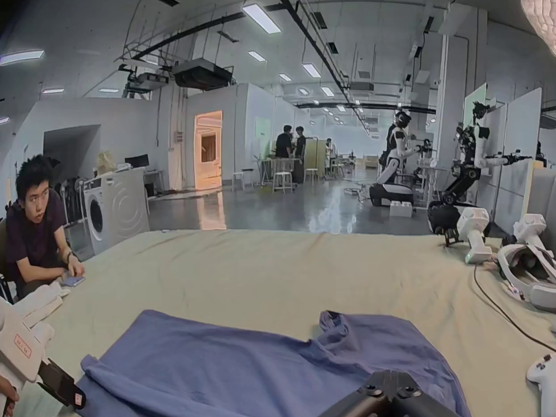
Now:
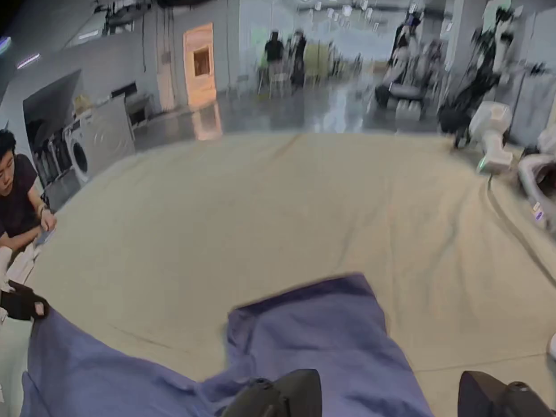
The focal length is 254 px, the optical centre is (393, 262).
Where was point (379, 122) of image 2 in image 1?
[374, 221]
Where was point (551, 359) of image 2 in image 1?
[528, 382]
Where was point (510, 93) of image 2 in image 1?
[491, 184]
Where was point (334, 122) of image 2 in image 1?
[330, 218]
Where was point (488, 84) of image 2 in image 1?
[471, 178]
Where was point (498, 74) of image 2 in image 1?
[479, 168]
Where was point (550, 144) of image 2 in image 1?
[522, 232]
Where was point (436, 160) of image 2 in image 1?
[433, 257]
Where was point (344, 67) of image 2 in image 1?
[339, 164]
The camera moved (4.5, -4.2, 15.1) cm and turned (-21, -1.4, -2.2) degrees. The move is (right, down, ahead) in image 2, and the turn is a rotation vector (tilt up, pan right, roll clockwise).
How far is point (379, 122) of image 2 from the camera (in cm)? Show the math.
Match in image 1: (374, 221)
Lens distortion: too large to triangulate
Depth: about 273.6 cm
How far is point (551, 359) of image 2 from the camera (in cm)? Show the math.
Match in image 1: (528, 382)
Lens distortion: too large to triangulate
Depth: about 24.8 cm
